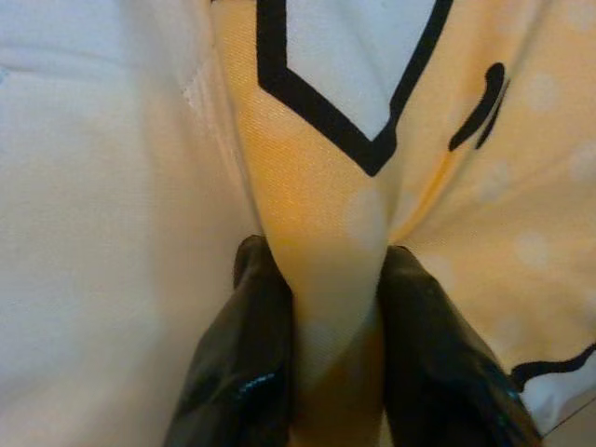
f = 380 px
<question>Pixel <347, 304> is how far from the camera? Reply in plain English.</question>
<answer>69 mm.</answer>
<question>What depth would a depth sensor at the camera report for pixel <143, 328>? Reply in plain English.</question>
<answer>Roughly 88 mm.</answer>
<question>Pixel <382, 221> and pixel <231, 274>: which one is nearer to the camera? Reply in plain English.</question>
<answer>Looks like pixel <382, 221>.</answer>
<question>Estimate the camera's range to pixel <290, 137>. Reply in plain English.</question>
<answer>The camera is 64 mm from pixel <290, 137>.</answer>
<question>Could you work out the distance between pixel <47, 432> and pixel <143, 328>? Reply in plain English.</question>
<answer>Roughly 28 mm in a straight line.</answer>
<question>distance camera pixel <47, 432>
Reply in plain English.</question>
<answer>It's roughly 82 mm from the lens.</answer>
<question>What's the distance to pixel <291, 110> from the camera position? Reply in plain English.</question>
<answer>64 mm from the camera.</answer>
